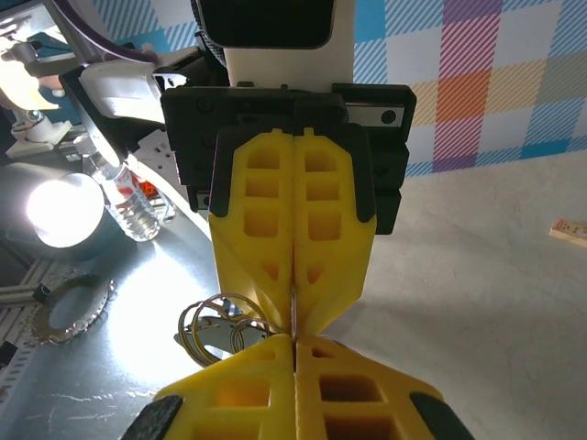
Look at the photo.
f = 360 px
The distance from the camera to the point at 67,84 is 15.2 in.
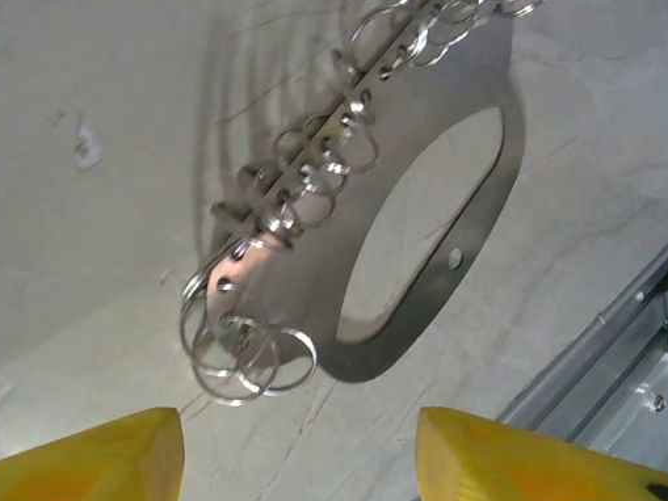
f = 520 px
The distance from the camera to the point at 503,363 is 8.6 in.
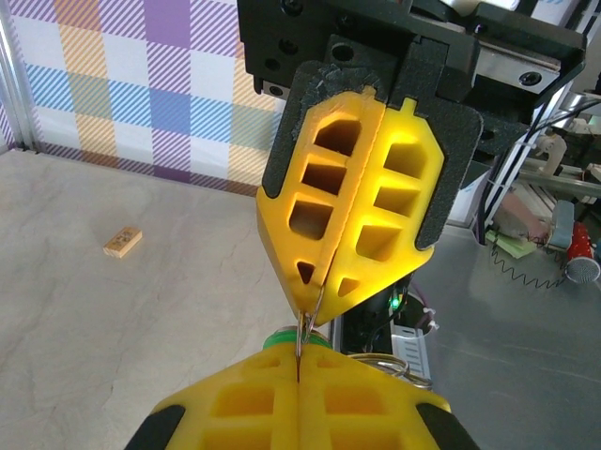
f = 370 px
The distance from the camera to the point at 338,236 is 3.8 in.
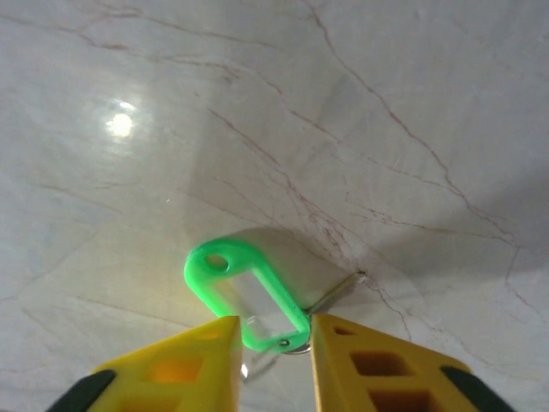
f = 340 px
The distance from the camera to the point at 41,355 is 4.5 in.
